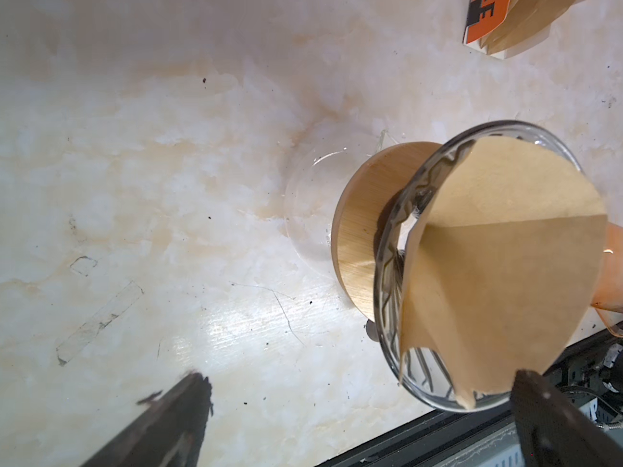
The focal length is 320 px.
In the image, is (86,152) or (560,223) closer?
(560,223)

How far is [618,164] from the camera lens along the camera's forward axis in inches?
14.24

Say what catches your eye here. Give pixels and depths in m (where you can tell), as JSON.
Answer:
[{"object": "brown paper coffee filter", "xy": [500, 265], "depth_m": 0.151}, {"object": "clear glass dripper", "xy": [387, 287]}, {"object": "wooden collar", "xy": [360, 226], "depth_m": 0.163}]

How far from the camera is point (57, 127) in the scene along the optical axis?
23.2 centimetres

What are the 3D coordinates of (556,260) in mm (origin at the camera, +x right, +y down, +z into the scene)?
(112, 12, 133)

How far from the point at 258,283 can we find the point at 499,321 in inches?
7.55

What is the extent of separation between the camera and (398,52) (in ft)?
0.889

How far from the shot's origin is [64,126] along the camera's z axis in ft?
0.764

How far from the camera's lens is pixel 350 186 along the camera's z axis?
164 millimetres

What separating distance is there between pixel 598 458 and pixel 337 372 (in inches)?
10.82

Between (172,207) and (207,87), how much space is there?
0.087 meters

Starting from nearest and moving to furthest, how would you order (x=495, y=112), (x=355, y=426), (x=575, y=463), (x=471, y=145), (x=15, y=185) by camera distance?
(x=575, y=463)
(x=471, y=145)
(x=15, y=185)
(x=495, y=112)
(x=355, y=426)

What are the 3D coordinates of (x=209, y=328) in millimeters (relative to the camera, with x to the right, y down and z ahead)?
(-80, 71, 281)

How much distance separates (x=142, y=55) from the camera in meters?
0.233

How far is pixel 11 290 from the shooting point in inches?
9.69

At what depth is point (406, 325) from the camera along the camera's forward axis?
10.3 cm

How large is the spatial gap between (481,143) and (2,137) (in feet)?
0.917

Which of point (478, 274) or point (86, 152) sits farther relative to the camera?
point (86, 152)
